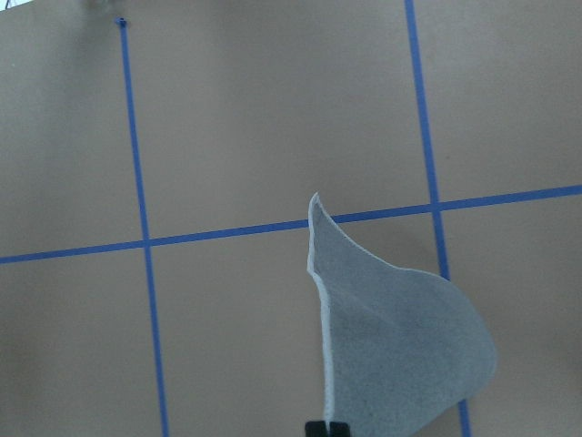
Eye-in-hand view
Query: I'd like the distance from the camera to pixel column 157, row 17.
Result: The depth is 60.3 centimetres.
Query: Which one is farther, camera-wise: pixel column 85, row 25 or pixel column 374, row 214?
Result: Pixel column 85, row 25 is the more distant one.
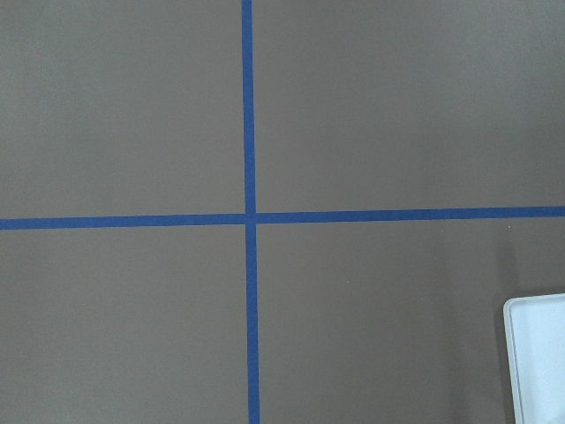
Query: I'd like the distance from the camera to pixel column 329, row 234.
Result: The depth is 38.0 centimetres.
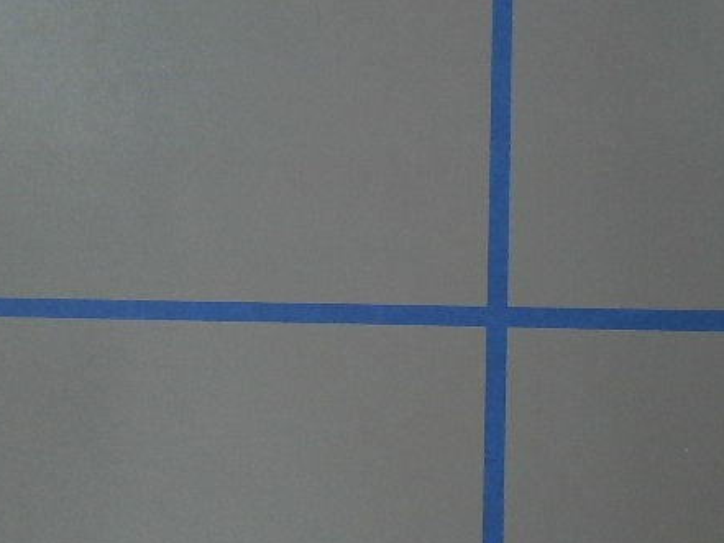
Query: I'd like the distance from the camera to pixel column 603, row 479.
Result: The depth is 34.7 centimetres.
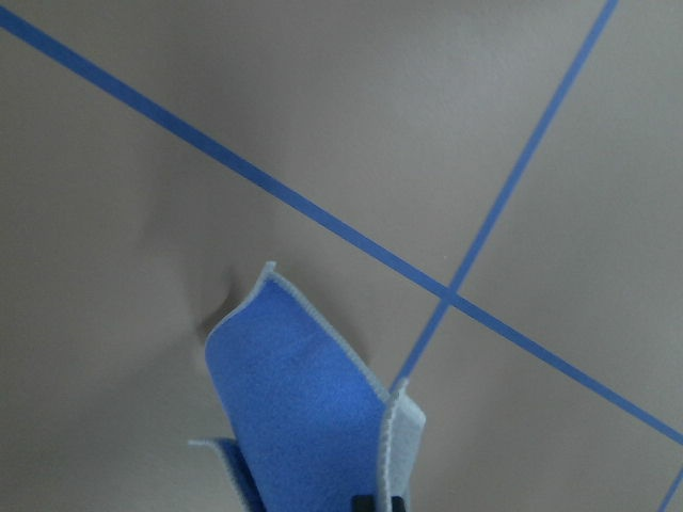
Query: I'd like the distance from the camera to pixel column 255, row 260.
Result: The depth is 34.4 centimetres.
